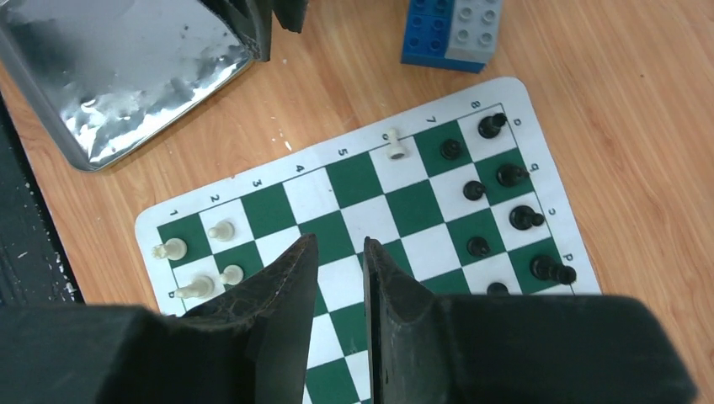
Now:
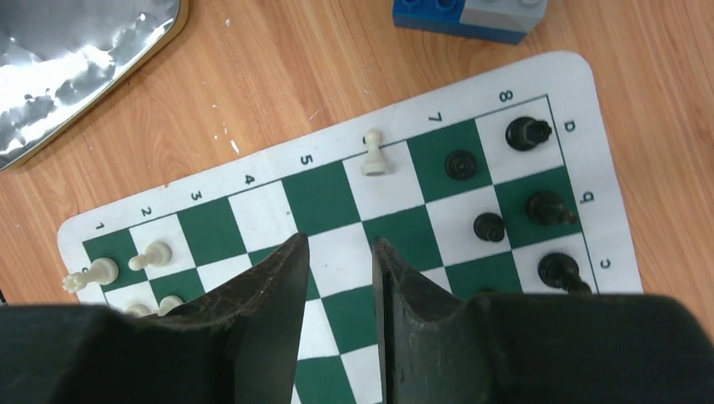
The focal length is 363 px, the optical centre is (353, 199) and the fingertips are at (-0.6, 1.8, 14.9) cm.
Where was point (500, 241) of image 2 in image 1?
[482, 199]
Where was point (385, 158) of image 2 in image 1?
[403, 146]
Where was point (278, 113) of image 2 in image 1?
[320, 121]
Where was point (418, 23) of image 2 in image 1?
[417, 60]
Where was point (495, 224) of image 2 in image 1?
[477, 187]
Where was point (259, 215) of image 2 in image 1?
[307, 194]
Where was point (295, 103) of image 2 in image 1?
[333, 113]
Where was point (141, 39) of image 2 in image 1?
[219, 73]
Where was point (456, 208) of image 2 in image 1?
[450, 180]
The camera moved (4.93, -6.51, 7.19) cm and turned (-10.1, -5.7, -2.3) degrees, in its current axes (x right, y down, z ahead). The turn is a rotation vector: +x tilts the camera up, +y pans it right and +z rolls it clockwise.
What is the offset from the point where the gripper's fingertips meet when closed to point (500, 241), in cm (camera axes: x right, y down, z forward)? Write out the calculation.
Same point in image 1: (482, 199)
Lens distortion: small
Without the rotation = (482, 199) rotated by (10.1, 5.7, 2.3) degrees = (528, 139)
Shift in y = 139 - 241 = -102 px
Pixels from centre = 139 - 199 = -60 px
Depth = (focal length * move down - pixels from centre * move ahead) / shift = (363 * (-6.51) - (-60) * 7.19) / (-102) = (-2363.13 - (-431.4)) / (-102) = -1931.73 / (-102) = 18.9 cm
Right of the camera = (x - centre x) * depth / focal length = (500 - 353) * 18.9 / 363 = 7.7 cm
Down from the camera = (y - centre y) * depth / focal length = (241 - 199) * 18.9 / 363 = 2.2 cm
From the fingertips = (right, down, depth) - fingertips = (7.7, 2.2, 18.9) - (-0.6, 1.8, 14.9) = (8.3, 0.4, 4.0) cm
Between the fingers? no
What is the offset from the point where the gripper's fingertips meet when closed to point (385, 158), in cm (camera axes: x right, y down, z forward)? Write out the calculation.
Same point in image 1: (403, 146)
Lens distortion: small
Without the rotation = (403, 146) rotated by (10.1, 5.7, 2.3) degrees = (447, 79)
Shift in y = 79 - 158 = -79 px
Pixels from centre = 79 - 199 = -120 px
Depth = (focal length * move down - pixels from centre * move ahead) / shift = (363 * (-6.51) - (-120) * 7.19) / (-79) = (-2363.13 - (-862.8)) / (-79) = -1500.33 / (-79) = 19.0 cm
Right of the camera = (x - centre x) * depth / focal length = (385 - 353) * 19.0 / 363 = 1.7 cm
Down from the camera = (y - centre y) * depth / focal length = (158 - 199) * 19.0 / 363 = -2.1 cm
From the fingertips = (right, down, depth) - fingertips = (1.7, -2.1, 19.0) - (-0.6, 1.8, 14.9) = (2.3, -3.9, 4.1) cm
Between the fingers? no
